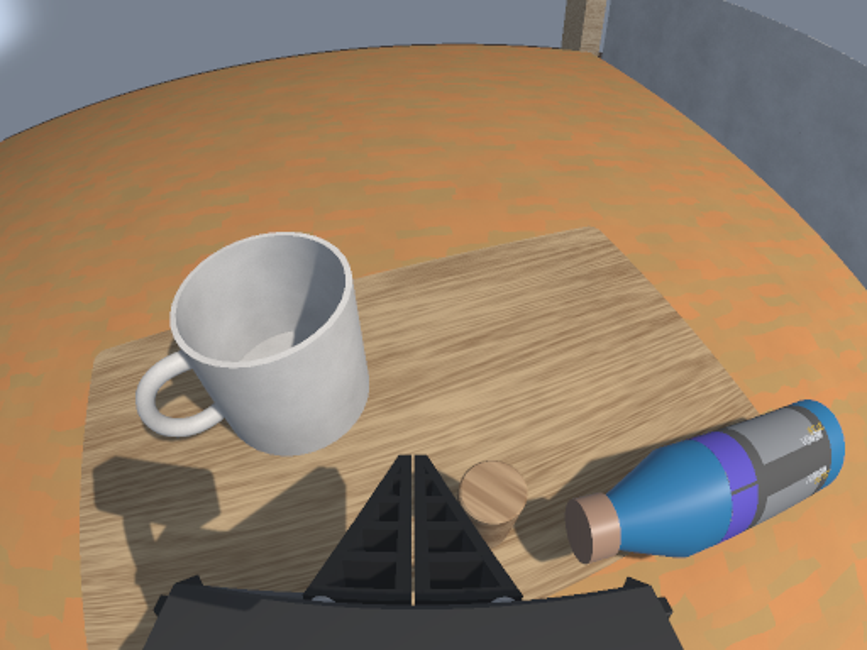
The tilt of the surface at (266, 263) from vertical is 0°.
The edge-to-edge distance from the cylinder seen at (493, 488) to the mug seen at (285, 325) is 7.2 centimetres.
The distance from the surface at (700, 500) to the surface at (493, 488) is 8.8 centimetres.
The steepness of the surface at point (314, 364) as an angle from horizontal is 90°.
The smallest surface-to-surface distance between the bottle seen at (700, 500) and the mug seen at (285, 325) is 11.6 centimetres.
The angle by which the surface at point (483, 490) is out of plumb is 90°.
